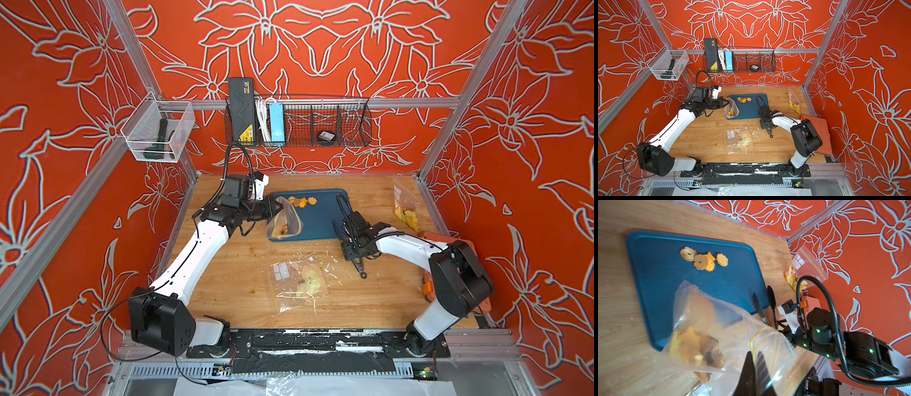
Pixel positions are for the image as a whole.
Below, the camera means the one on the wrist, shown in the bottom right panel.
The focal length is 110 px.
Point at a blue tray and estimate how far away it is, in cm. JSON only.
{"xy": [662, 270], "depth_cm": 26.4}
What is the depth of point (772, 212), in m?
0.54
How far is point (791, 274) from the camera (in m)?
0.59
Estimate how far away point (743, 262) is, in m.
0.45
